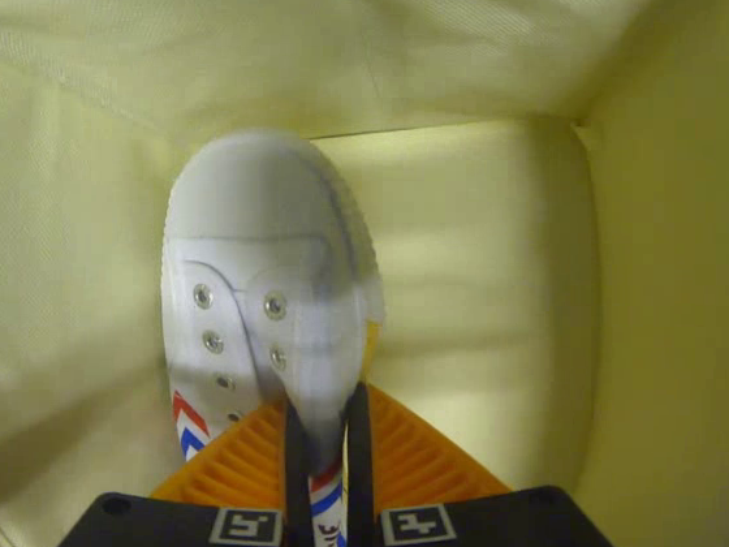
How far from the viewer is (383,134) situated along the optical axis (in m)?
0.196

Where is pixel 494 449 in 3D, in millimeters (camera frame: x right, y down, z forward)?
(73, 114, 212)

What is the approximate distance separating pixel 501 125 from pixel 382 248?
0.295 feet

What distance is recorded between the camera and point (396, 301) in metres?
0.209

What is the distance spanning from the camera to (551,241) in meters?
0.192

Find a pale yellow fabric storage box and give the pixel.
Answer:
(698,263)

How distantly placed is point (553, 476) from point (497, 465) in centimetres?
3.9

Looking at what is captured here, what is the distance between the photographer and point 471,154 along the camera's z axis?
191 mm

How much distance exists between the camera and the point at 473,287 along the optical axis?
202 mm

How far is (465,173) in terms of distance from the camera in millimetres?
194

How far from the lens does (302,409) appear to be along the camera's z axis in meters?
0.127

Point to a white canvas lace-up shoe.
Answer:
(262, 291)

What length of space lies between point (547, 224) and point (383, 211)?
0.264ft

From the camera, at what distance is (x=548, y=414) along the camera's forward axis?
205mm

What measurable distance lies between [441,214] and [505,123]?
0.060m

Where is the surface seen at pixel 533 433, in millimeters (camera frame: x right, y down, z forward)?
(93, 102, 208)
